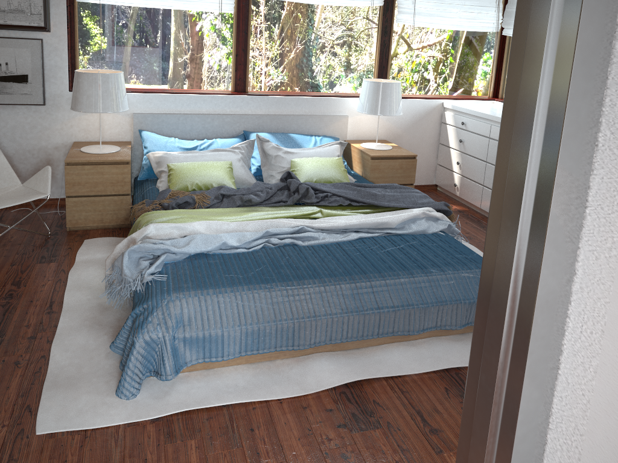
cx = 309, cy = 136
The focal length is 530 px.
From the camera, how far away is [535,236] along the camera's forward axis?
1.87 ft

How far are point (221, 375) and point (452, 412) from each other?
0.97 meters

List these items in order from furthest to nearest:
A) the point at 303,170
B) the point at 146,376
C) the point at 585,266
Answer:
1. the point at 303,170
2. the point at 146,376
3. the point at 585,266

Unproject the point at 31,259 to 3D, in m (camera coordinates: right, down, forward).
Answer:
(-1.71, 0.76, 3.23)

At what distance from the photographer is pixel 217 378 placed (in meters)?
2.23

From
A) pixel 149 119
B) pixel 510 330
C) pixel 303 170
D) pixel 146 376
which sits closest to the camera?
pixel 510 330

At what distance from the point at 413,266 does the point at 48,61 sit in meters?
3.08

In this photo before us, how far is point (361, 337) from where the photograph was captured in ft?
8.08

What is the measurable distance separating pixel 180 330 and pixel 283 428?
571 millimetres

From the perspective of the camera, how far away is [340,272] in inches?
104

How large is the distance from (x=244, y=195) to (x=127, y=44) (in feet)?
5.86

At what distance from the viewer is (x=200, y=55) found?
4.48 meters

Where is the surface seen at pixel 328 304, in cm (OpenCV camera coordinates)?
(9, 78, 245)

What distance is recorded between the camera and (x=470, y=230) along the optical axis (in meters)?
4.20

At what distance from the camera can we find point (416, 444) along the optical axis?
195cm

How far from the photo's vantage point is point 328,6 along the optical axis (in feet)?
15.5

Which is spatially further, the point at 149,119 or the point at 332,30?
the point at 332,30

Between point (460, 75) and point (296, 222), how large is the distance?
300 centimetres

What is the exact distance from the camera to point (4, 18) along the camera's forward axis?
151 inches

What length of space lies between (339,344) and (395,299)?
1.12 ft

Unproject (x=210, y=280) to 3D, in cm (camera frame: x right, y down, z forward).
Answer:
(-46, 68, 247)

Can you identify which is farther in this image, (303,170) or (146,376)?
(303,170)
